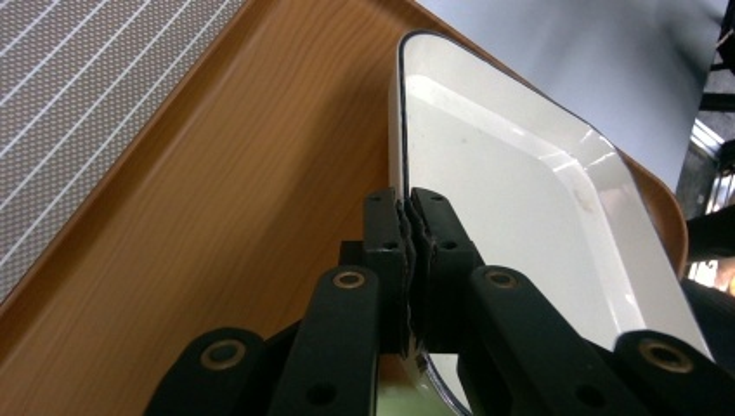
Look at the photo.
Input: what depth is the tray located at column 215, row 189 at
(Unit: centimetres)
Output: 15.9
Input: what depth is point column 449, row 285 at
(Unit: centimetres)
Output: 7.7
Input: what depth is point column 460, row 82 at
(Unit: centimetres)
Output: 18.9
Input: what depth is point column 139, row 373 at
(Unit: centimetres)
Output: 14.0
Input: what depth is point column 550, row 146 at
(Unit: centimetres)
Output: 20.6
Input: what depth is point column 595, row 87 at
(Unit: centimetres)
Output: 23.6
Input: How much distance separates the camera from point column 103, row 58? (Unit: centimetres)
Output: 15.9
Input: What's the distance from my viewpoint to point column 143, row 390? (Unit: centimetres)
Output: 14.0
